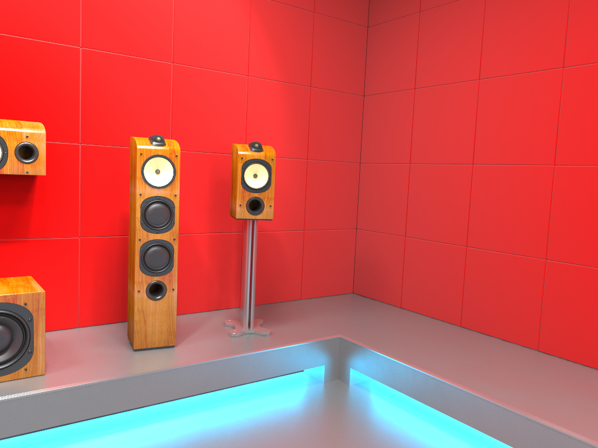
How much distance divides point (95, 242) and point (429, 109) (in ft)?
7.24

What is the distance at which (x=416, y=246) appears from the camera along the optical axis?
3.48 metres

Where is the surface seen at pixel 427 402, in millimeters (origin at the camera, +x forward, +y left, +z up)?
(2399, -596, -829)

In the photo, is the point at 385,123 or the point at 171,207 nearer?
the point at 171,207

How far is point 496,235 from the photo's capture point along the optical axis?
9.80ft

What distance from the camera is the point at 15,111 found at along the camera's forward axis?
2.55 meters

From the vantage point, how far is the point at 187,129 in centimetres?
308

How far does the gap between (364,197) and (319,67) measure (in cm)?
100

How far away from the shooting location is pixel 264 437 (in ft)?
7.35

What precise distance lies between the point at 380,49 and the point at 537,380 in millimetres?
2441

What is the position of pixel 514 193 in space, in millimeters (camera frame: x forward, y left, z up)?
(2896, -1204, 168)

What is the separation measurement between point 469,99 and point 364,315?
4.91 ft

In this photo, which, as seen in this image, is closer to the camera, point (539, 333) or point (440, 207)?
point (539, 333)

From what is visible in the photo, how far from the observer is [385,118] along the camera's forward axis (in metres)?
3.69

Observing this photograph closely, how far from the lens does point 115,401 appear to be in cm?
219

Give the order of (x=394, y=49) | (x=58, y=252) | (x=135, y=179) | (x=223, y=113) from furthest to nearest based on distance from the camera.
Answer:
(x=394, y=49)
(x=223, y=113)
(x=58, y=252)
(x=135, y=179)

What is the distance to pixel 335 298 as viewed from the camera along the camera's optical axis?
12.5ft

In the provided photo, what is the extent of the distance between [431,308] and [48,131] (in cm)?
249

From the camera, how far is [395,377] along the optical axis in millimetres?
2562

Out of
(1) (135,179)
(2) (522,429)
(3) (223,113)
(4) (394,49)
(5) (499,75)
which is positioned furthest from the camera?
(4) (394,49)

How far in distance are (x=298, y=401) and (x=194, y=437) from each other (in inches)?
23.6

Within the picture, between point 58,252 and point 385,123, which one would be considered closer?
point 58,252

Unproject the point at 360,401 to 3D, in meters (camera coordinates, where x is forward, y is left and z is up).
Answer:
(2.65, -0.31, -0.91)
